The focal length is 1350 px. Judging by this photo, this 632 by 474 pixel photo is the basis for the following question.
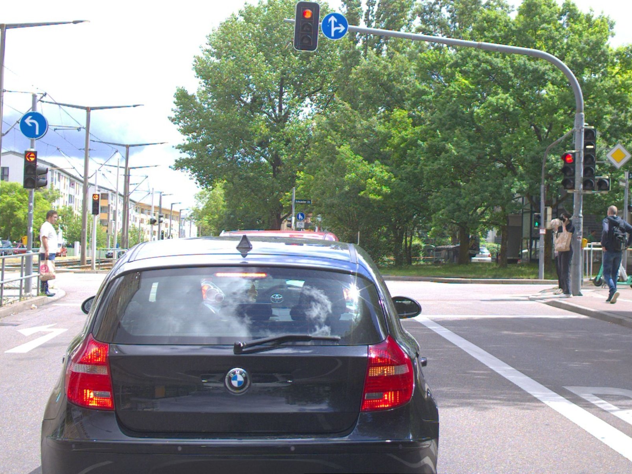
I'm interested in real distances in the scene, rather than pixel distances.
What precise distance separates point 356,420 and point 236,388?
1.59 ft

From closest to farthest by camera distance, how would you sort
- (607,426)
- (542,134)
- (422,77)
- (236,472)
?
(236,472) → (607,426) → (542,134) → (422,77)

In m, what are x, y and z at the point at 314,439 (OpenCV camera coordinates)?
(-0.01, 0.78, 5.27)

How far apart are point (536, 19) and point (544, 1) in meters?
1.88

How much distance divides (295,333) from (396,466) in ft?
2.91

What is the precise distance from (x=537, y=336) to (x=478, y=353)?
2833mm

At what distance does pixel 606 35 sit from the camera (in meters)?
59.7

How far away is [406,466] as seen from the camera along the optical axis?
5.27 m

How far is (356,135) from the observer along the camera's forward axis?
72889 millimetres

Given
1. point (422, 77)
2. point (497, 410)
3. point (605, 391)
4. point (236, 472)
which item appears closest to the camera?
point (236, 472)

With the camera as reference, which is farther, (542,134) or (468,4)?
(468,4)

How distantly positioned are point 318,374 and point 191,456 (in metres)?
0.59

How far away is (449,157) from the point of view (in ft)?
204

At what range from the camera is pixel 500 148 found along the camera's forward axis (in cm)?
5792

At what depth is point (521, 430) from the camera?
10.1 metres

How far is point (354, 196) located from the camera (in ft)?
227

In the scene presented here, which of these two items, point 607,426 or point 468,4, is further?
point 468,4

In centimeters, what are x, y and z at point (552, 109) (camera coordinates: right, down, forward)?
(997, -535, 5711)

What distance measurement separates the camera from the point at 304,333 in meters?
5.95

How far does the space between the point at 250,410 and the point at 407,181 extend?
5849cm

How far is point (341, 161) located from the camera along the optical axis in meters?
74.4

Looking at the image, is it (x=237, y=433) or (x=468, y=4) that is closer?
(x=237, y=433)

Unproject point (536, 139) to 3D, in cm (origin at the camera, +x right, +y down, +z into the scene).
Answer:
(915, -404, 5629)
